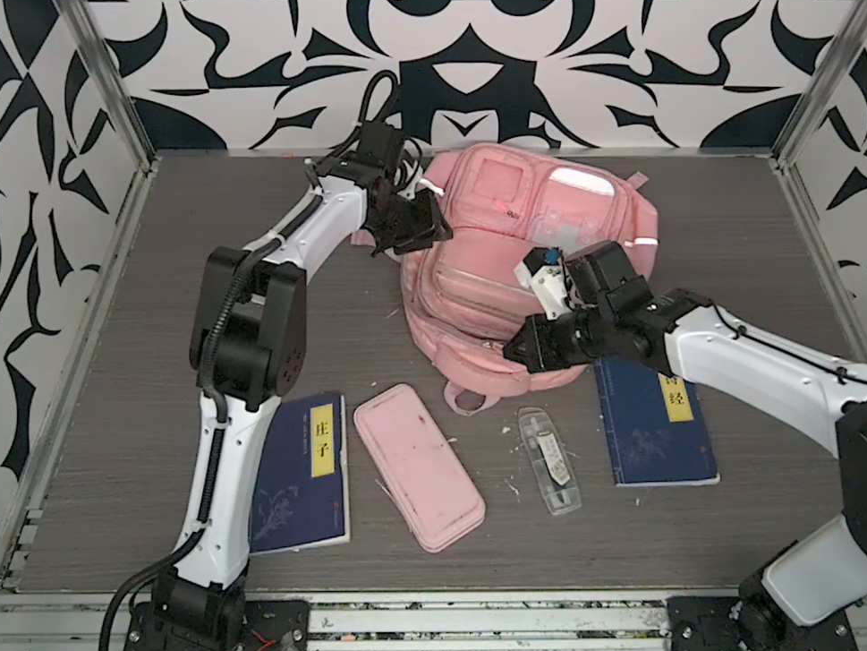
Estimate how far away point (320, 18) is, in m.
1.078
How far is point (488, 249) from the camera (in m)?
1.026
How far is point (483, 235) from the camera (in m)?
1.065
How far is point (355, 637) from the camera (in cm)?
76.6
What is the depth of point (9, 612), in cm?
78.5
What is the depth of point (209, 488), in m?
0.634
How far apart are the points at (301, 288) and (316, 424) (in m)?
0.343
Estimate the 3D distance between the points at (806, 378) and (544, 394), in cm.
44.5
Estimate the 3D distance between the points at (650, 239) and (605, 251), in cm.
40.0
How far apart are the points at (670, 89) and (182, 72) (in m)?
0.849
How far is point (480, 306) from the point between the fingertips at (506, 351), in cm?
10.1
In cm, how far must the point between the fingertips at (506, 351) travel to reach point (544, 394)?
10.1
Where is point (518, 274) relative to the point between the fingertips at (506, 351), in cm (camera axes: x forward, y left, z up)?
-3.0, -1.1, 10.2
